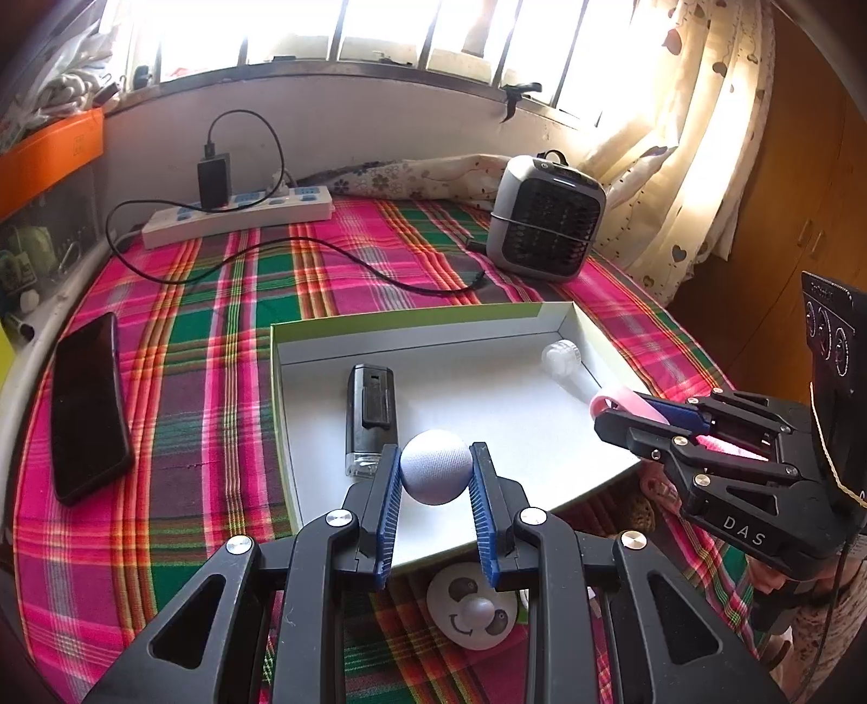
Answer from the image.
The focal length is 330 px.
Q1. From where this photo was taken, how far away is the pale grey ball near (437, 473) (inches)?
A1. 4.1 inches

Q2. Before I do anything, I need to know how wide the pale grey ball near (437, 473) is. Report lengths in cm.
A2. 2.6 centimetres

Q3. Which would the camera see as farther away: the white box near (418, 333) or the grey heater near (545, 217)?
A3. the grey heater

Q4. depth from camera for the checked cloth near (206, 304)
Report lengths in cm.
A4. 23.4 centimetres

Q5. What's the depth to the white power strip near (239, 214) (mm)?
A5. 319 millimetres

